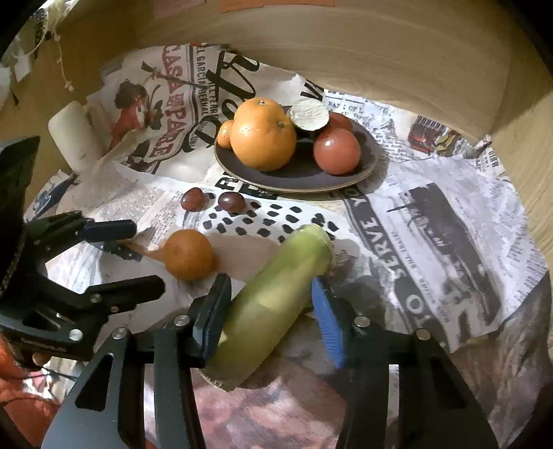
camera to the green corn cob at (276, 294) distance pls 11.0 cm
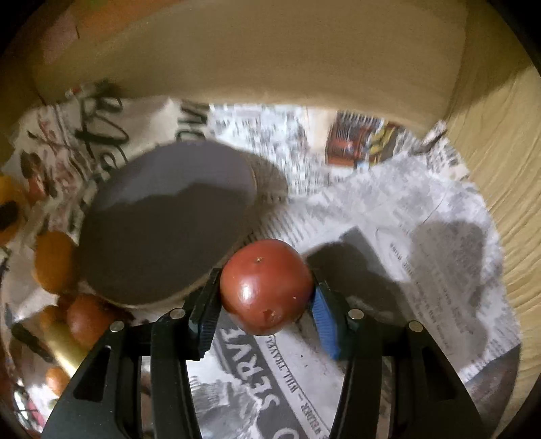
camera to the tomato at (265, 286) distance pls 8.7 cm
